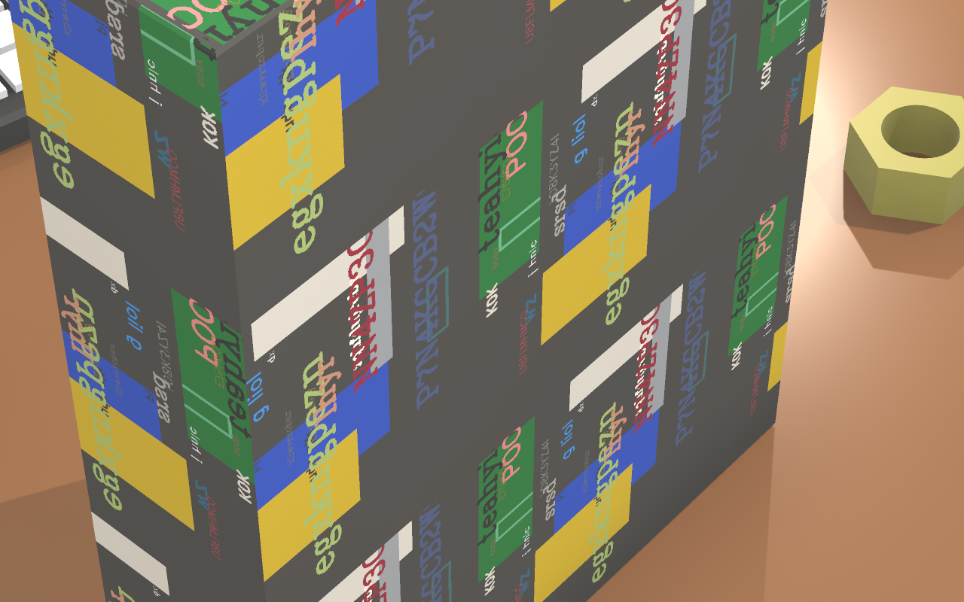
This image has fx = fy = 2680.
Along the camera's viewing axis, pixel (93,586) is 0.738m out.
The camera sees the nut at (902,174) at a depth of 0.826m.
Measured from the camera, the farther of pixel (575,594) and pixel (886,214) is pixel (886,214).
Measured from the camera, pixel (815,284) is 0.820m away.
